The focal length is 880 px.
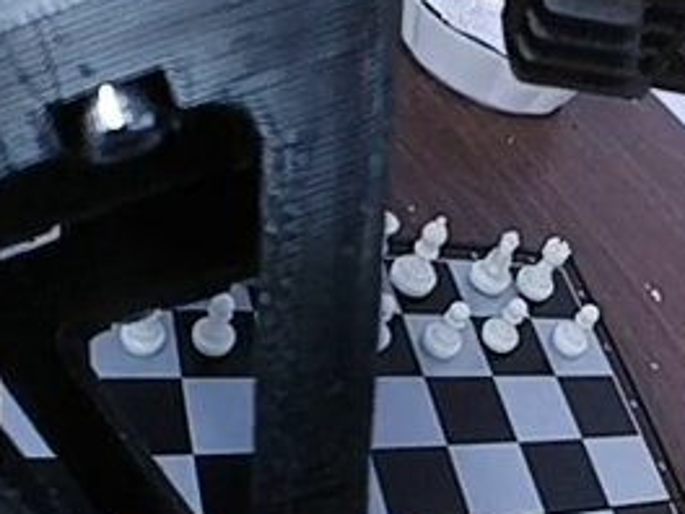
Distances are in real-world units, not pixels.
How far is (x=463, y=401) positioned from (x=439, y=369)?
0.62 inches

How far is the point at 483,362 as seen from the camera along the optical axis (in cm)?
35.3

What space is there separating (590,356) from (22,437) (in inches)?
9.51

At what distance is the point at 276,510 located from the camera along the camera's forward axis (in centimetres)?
6.9

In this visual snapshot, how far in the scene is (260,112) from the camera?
64 millimetres

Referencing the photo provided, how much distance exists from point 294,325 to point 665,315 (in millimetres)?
417

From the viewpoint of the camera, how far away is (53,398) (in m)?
0.12

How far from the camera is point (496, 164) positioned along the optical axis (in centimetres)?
49.2

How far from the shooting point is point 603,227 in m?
0.48

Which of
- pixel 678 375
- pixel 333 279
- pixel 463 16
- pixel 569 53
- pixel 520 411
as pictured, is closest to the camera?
pixel 333 279

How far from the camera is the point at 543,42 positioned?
0.11 meters

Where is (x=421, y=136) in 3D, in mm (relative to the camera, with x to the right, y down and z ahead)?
(44, -67, 489)

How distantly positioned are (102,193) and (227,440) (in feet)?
0.75

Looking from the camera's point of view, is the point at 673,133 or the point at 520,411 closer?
the point at 520,411

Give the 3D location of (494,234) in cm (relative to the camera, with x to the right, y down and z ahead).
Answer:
(7.7, -1.2, 44.5)

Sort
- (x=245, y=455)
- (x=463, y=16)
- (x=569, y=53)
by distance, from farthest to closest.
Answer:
1. (x=463, y=16)
2. (x=245, y=455)
3. (x=569, y=53)

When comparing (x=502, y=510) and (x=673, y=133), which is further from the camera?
(x=673, y=133)

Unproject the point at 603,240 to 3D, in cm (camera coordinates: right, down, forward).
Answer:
(14.4, -1.1, 47.5)

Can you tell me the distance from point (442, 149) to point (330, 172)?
0.43m

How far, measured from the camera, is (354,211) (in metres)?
0.07

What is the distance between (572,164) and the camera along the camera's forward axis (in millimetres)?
521
